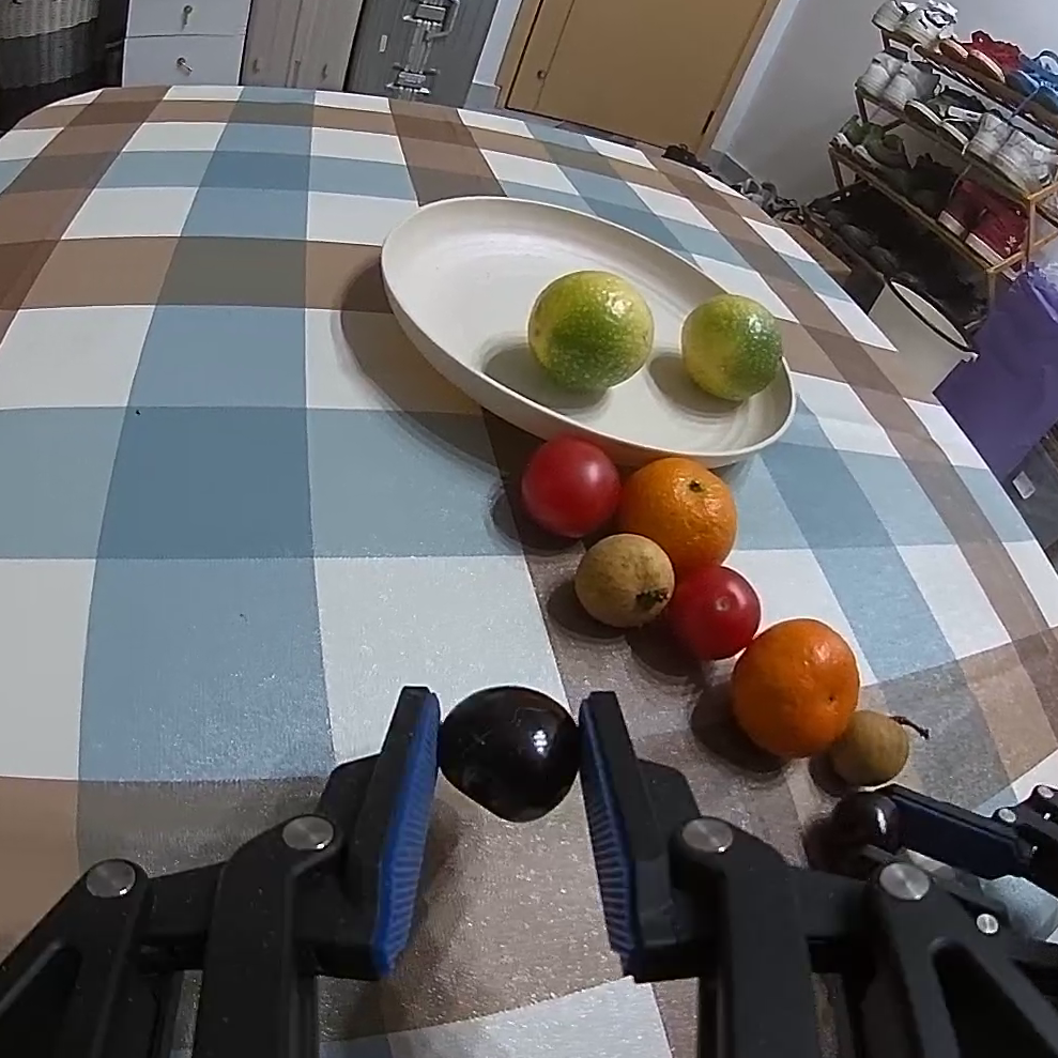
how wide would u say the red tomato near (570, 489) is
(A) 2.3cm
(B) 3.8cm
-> B
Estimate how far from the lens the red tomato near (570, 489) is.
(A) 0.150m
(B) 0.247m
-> B
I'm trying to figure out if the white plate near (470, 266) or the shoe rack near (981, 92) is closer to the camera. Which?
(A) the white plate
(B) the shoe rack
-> A
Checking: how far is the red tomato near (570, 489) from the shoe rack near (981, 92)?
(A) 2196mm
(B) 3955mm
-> A
